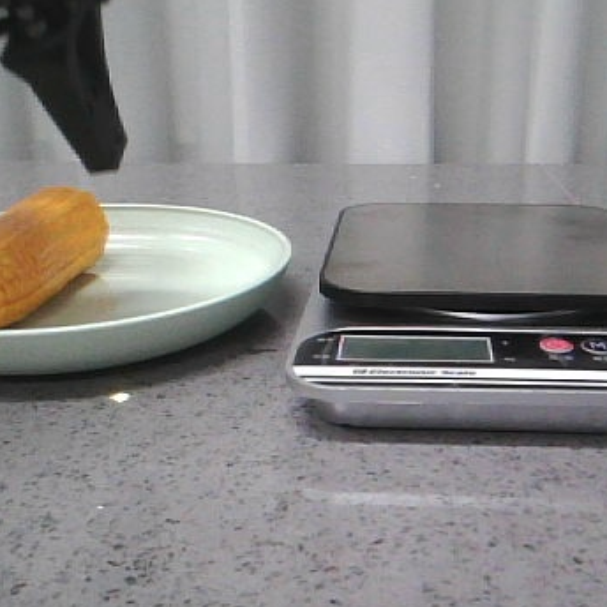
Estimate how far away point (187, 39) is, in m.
0.804
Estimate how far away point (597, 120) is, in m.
0.802
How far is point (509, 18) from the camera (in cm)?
77.7
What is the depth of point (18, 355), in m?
0.307
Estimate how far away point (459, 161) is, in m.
0.837
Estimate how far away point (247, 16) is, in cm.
71.8
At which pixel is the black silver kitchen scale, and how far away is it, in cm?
(472, 306), 32.3 cm
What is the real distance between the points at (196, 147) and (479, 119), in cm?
27.0
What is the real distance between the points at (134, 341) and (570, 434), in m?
0.158
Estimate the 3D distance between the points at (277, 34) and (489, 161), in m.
0.227
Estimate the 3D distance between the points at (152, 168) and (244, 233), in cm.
38.3
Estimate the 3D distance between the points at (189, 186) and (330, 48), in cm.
18.8
